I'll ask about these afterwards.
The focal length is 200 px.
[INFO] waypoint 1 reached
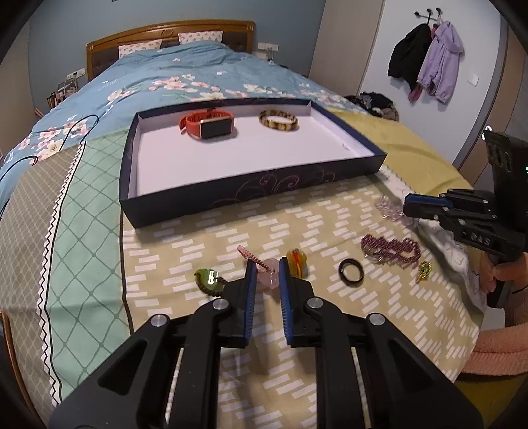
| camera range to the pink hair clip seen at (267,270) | 12.8 centimeters. |
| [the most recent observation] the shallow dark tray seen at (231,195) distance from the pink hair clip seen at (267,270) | 6.7 centimeters. |
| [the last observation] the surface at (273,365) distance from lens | 9.2 centimeters. |
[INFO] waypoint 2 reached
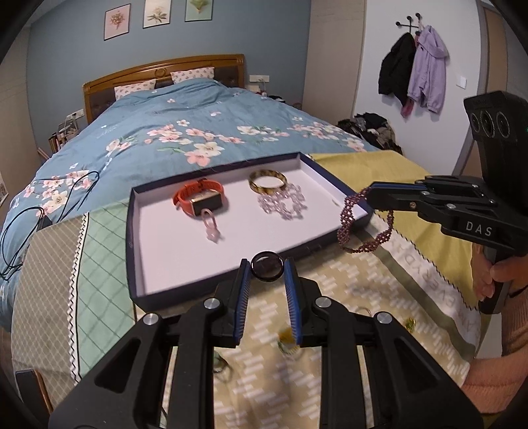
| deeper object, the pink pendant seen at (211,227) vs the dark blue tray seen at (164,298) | The pink pendant. |
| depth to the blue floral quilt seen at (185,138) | 60.5 centimeters. |
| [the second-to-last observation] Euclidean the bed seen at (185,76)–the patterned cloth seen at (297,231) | 87.7 centimeters. |
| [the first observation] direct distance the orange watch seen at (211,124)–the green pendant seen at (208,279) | 18.1 centimeters. |
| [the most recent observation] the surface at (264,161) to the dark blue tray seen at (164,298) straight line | 26.3 centimeters. |
